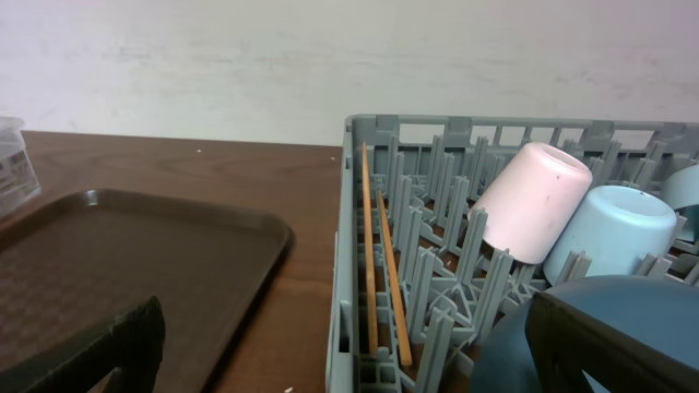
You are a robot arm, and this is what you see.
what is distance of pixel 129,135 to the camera 64.3 cm
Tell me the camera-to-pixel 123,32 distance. 56.4 cm
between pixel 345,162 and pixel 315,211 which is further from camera pixel 315,211
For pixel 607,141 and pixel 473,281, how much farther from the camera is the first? 15.6 cm
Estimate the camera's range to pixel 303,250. 38.3 cm
